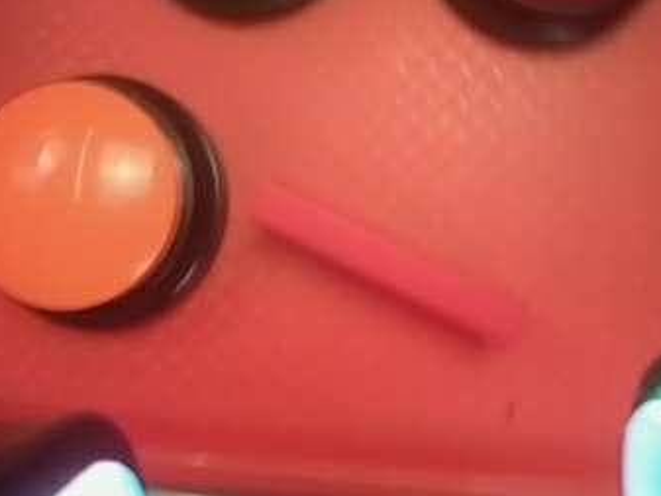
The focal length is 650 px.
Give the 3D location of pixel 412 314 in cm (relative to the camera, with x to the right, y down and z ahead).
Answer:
(2.8, 2.3, 22.3)

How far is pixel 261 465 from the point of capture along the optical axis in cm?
21.9

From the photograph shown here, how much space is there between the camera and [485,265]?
0.22 meters

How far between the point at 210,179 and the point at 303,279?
1.81 inches

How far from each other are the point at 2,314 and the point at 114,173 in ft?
0.26

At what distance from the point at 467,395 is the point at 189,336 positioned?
0.10 metres

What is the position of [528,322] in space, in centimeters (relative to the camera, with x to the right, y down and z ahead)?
(6.8, 2.6, 21.9)

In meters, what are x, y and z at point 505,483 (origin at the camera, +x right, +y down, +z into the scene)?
(0.057, 0.078, 0.211)

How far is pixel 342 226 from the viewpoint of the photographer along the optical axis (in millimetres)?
196

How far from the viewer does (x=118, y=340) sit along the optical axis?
233mm

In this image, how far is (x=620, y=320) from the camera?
217 mm

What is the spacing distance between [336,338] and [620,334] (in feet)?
0.32

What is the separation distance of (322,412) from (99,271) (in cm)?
8.7

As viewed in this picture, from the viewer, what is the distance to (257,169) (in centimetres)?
22.9

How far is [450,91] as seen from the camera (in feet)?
0.73

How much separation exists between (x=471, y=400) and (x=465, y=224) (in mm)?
61

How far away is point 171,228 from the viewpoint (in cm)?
19.9

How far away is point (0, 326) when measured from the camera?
239 mm
